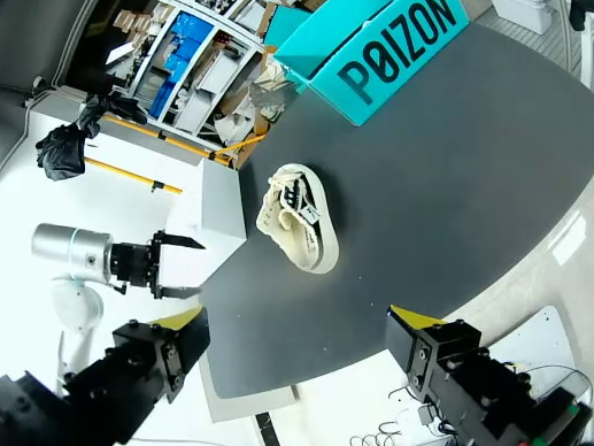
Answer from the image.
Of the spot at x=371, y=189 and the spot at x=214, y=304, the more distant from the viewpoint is the spot at x=214, y=304.
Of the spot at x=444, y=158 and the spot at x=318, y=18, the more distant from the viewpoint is the spot at x=318, y=18.
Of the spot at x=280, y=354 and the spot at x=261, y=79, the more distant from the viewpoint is the spot at x=261, y=79.
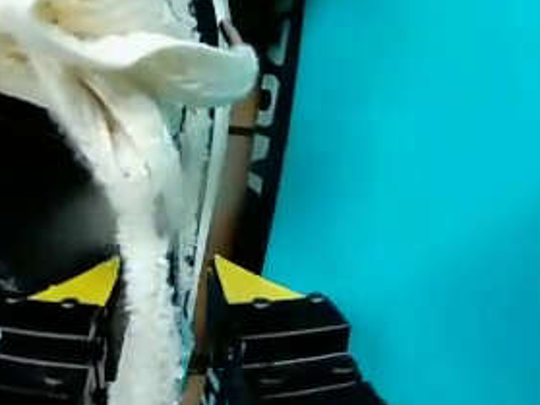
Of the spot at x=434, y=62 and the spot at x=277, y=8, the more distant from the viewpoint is the spot at x=277, y=8.
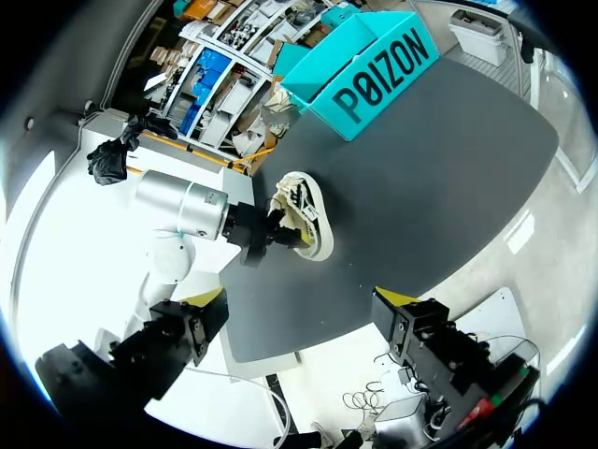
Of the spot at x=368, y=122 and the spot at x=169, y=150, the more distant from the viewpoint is the spot at x=169, y=150.
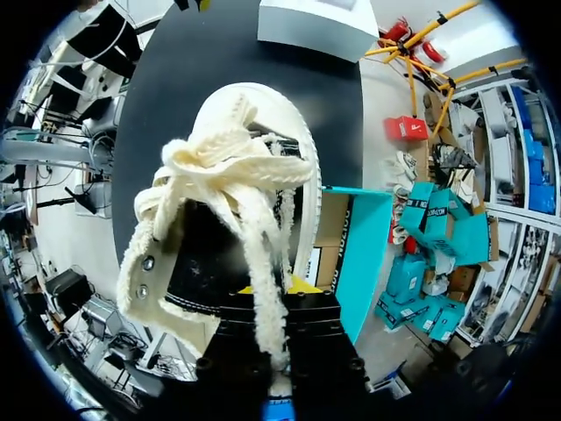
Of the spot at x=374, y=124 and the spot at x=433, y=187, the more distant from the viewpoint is the spot at x=374, y=124.
